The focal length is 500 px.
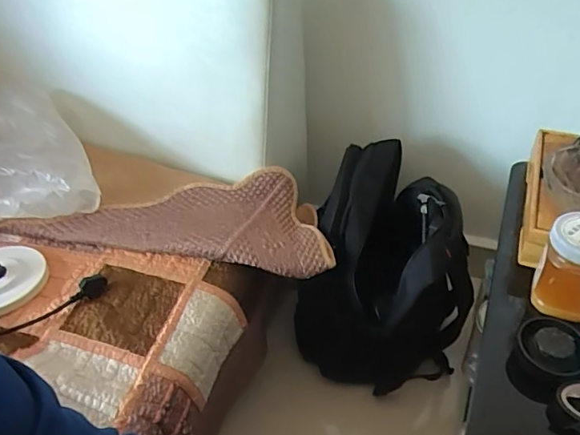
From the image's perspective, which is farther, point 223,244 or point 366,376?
point 366,376

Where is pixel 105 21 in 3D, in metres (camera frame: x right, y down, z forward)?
(-0.283, -0.302, 0.781)

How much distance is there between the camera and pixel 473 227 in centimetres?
106.2

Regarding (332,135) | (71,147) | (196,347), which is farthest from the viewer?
(332,135)

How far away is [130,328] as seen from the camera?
669 mm

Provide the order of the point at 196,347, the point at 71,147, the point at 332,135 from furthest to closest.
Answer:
the point at 332,135 > the point at 71,147 > the point at 196,347

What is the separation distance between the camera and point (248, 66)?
2.482ft

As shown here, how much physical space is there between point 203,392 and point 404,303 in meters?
0.313

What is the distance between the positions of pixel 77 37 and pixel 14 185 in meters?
0.253

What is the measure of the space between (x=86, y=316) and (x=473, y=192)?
741 millimetres

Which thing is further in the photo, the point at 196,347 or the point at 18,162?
the point at 18,162

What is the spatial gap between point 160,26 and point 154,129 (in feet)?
0.602

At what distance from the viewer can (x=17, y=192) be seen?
0.770 metres

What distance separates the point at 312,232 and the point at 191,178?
0.221 metres

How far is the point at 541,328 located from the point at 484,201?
0.537m

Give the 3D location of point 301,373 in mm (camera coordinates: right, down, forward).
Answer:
(23, 308, 976)

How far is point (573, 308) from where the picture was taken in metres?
0.540

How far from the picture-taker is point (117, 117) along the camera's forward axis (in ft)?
2.881

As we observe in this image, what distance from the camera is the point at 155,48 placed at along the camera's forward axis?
2.570 ft

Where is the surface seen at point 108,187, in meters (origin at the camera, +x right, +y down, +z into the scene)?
(-0.293, -0.048, 0.820)

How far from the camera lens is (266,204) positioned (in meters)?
0.820

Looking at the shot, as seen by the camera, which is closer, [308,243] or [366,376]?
[308,243]

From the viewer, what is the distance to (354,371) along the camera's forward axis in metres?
0.932
